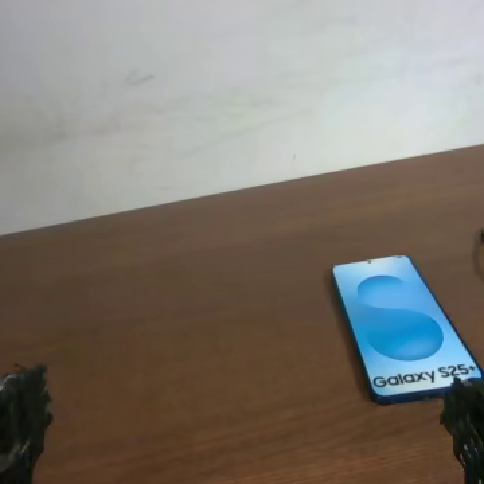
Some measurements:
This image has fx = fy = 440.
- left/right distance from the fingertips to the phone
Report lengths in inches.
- right: 4.5 inches
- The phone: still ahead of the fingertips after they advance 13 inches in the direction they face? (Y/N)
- N
